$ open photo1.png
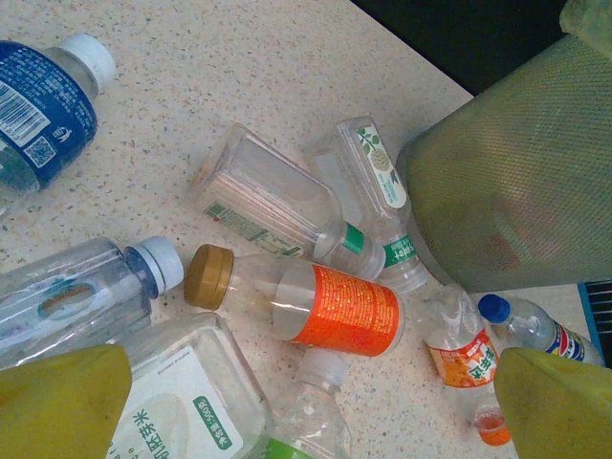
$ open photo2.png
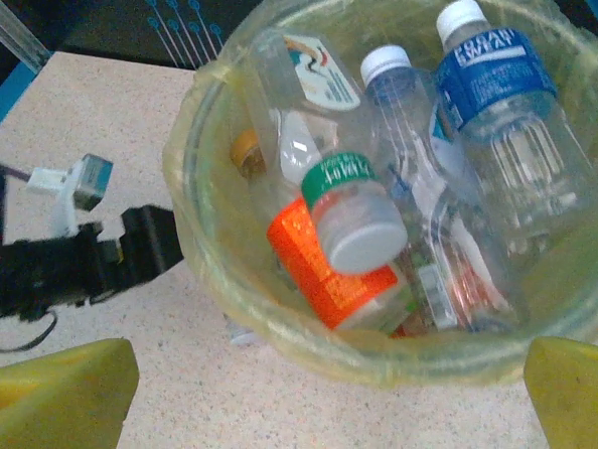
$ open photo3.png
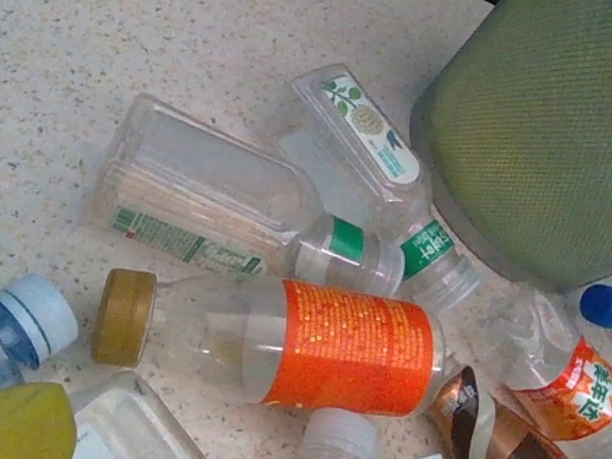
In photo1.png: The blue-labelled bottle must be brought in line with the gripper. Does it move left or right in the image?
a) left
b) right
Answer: b
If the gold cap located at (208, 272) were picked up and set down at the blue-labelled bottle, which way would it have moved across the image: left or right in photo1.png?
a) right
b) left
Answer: b
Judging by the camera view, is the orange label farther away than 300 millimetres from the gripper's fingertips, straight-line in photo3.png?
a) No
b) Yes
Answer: a
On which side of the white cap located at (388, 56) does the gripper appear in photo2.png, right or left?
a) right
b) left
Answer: b
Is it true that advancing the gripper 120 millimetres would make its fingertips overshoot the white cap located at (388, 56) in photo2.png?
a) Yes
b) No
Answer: b
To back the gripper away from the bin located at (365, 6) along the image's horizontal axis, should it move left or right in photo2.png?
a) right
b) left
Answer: b
